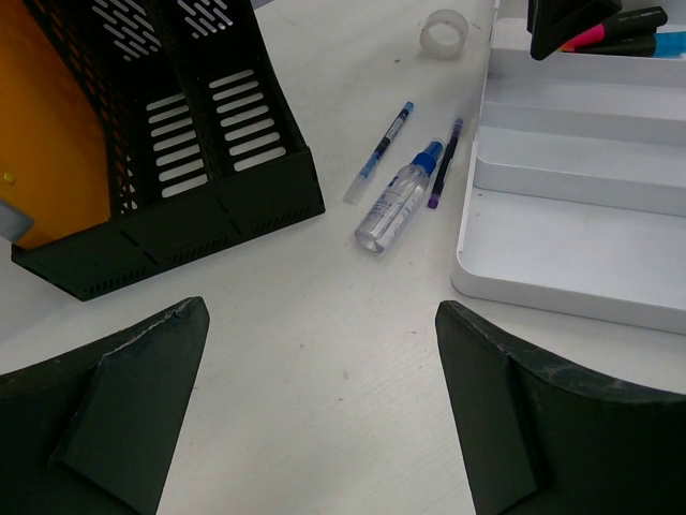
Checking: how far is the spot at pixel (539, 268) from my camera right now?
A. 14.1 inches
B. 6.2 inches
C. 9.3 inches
A.
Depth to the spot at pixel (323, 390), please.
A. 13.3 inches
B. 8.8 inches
A.
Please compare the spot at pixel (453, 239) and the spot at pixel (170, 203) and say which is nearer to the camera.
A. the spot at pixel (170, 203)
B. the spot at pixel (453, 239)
A.
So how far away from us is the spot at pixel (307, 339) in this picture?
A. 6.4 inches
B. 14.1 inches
B.
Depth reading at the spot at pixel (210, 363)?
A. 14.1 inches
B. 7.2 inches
A.
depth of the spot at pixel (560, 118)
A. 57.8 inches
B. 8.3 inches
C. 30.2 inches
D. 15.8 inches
D.
